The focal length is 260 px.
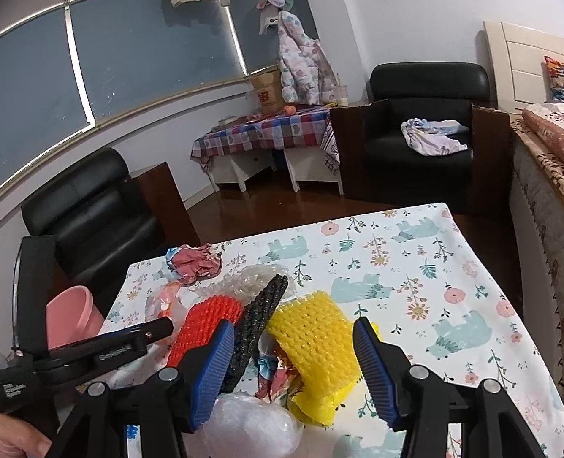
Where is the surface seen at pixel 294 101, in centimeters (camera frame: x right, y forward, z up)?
(7.5, 163.4, 87.5)

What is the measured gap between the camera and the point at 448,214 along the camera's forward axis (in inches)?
11.85

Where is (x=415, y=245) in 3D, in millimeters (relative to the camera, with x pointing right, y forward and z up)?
(159, 282, -17)

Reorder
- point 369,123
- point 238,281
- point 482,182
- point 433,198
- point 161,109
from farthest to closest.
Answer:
point 161,109
point 369,123
point 433,198
point 482,182
point 238,281

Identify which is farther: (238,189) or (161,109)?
(238,189)

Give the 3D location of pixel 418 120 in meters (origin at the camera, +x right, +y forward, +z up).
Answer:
(0.702, 1.147, 0.589)

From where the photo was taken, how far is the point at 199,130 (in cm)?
208.5

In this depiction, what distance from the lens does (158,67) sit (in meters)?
1.632

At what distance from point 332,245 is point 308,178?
140.9 cm

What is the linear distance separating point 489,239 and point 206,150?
6.636ft

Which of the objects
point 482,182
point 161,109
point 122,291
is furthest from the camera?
point 161,109

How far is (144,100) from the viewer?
5.351ft

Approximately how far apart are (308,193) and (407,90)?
96.4cm

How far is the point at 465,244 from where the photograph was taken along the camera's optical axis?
250 mm

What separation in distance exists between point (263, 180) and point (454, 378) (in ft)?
7.009

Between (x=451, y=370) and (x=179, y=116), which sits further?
(x=179, y=116)

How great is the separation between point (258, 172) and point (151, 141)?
983mm

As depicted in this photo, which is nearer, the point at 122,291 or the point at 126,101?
the point at 122,291

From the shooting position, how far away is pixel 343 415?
14.6cm

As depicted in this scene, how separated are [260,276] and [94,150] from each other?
5.975 ft

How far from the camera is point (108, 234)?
1.163 m

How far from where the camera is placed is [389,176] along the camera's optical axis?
1197 millimetres

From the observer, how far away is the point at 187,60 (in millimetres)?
1816
